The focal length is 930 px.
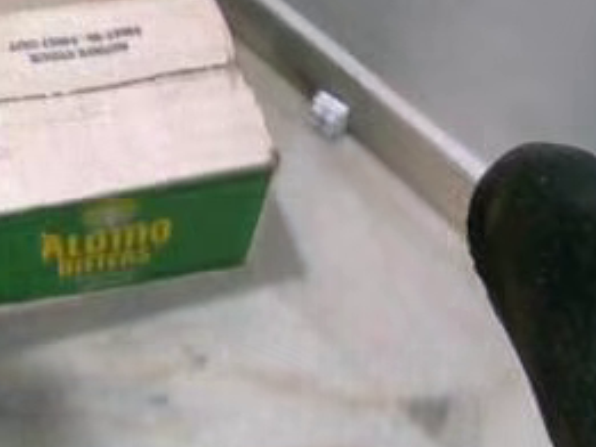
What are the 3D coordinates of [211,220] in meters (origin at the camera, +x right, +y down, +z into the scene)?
(-0.074, -0.002, 0.774)

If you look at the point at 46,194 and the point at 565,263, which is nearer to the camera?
the point at 565,263

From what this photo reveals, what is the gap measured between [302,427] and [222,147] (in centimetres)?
25.3

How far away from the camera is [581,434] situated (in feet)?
0.285

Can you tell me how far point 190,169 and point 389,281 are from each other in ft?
0.823

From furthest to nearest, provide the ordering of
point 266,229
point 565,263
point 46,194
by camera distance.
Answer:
point 266,229 → point 46,194 → point 565,263

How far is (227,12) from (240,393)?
1.329ft

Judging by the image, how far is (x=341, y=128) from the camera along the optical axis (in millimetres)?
942

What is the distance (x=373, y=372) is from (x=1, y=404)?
325 millimetres

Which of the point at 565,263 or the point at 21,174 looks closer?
the point at 565,263

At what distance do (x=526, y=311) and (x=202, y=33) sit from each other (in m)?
0.713

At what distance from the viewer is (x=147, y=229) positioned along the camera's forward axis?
754 mm

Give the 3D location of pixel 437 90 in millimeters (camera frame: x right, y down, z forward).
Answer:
(121, -118, 839)

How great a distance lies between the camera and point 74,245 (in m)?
0.740

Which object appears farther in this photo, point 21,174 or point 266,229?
point 266,229

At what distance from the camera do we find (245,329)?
842 mm

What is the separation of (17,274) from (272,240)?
24.9 centimetres

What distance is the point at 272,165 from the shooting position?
0.735m

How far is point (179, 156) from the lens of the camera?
720 mm

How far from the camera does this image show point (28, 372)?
2.620 ft

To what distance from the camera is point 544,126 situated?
2.540ft

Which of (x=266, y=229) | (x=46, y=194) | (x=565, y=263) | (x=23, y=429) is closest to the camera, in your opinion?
(x=565, y=263)

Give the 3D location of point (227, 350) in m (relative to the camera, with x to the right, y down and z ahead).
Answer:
(-0.065, 0.113, 0.831)
